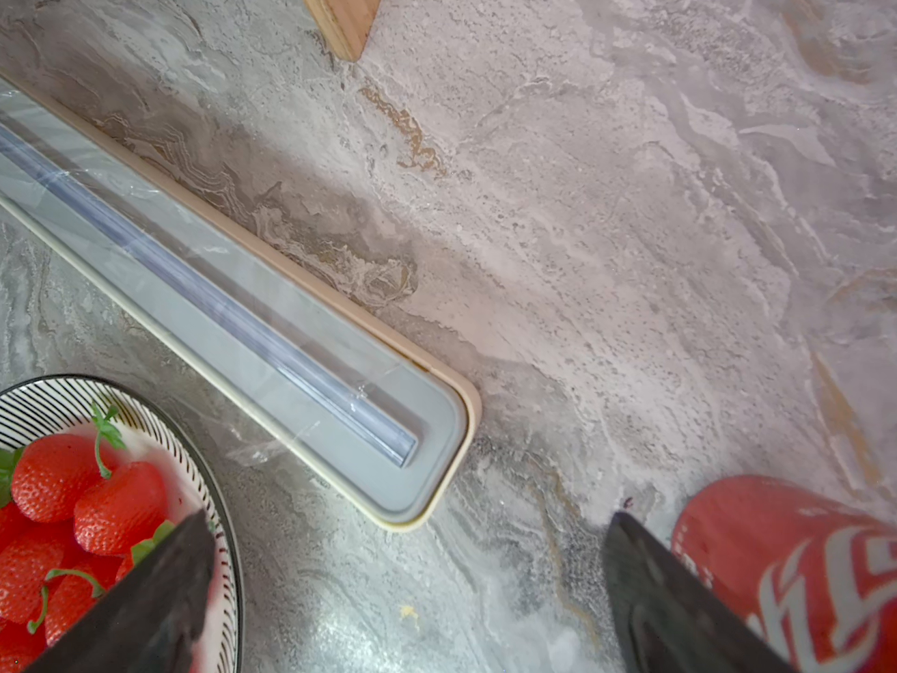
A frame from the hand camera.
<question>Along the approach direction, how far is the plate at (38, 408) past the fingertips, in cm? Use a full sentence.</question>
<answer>The plate at (38, 408) lies ahead of the gripper tips, along the gripper axis, by 12.1 cm.</answer>
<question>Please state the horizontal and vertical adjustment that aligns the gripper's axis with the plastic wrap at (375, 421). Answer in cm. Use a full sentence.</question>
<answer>Aligning the claw with the plastic wrap at (375, 421) in the gripper frame takes 1.0 cm left and 2.8 cm down.</answer>
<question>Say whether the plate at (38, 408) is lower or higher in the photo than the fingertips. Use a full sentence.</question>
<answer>In the photo, the plate at (38, 408) appears higher than the fingertips.</answer>
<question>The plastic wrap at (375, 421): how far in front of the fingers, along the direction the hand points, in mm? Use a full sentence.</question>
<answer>For the fingertips to be even with the plastic wrap at (375, 421), the arm must advance 63 mm.</answer>
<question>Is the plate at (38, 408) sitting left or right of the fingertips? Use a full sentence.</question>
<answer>In the photo, the plate at (38, 408) is found to the left of the gripper.</answer>
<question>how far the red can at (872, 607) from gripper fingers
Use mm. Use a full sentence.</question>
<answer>The distance separating the red can at (872, 607) from the fingertips is 96 mm.</answer>
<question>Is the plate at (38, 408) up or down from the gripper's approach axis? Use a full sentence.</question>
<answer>In the gripper's frame, the vertical direction toward the plate at (38, 408) is down.</answer>
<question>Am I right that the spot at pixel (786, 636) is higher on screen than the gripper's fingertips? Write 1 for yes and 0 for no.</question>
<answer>0.</answer>
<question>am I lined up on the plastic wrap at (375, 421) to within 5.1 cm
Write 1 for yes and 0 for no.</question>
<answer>1</answer>
